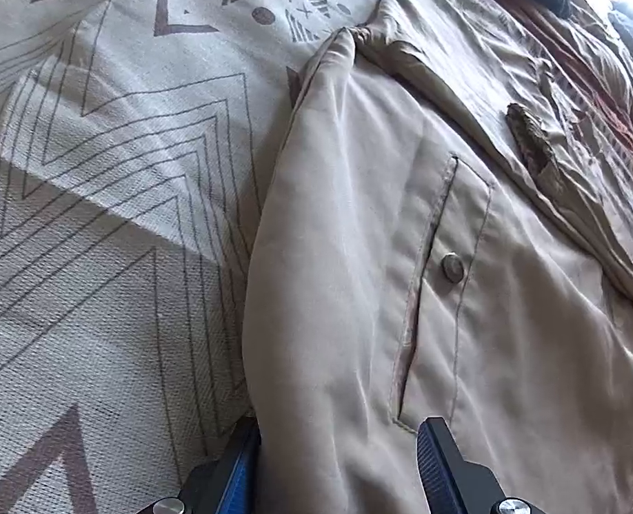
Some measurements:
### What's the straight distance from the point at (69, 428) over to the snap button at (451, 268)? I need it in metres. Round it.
About 0.17m.

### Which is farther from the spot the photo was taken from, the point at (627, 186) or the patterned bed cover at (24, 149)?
The point at (627, 186).

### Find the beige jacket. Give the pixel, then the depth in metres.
(506, 287), 0.21m

